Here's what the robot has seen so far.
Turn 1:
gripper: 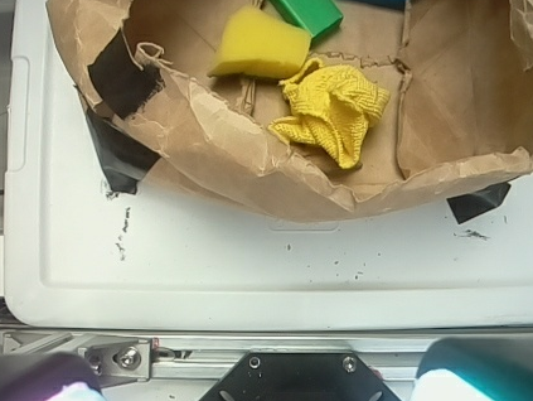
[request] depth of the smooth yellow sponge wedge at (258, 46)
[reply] 26.6 cm.
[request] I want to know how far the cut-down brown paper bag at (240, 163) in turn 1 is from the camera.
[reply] 16.7 cm.
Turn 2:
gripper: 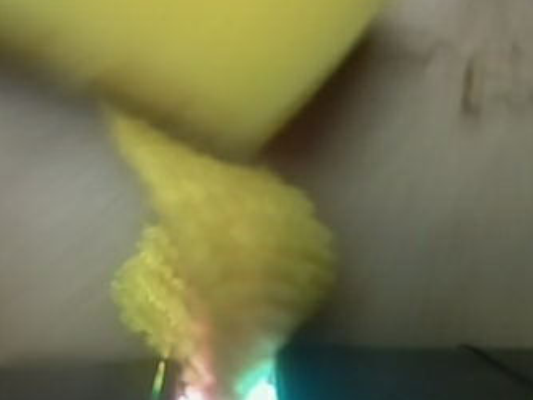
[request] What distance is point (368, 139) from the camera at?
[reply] 8.3 cm.
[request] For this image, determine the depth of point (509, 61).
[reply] 8.3 cm.
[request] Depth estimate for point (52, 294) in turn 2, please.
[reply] 8.0 cm.
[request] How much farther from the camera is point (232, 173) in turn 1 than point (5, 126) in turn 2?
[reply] 9.1 cm.
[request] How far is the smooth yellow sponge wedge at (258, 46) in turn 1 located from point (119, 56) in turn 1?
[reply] 12.0 cm.
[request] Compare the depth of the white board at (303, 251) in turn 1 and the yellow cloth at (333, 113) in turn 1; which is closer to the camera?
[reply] The yellow cloth.
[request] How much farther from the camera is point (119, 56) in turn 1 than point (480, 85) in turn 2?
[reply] 8.3 cm.
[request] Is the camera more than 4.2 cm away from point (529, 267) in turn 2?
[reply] Yes.
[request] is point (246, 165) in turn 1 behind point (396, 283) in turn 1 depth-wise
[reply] No.
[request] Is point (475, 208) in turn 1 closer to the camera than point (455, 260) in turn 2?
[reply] No.
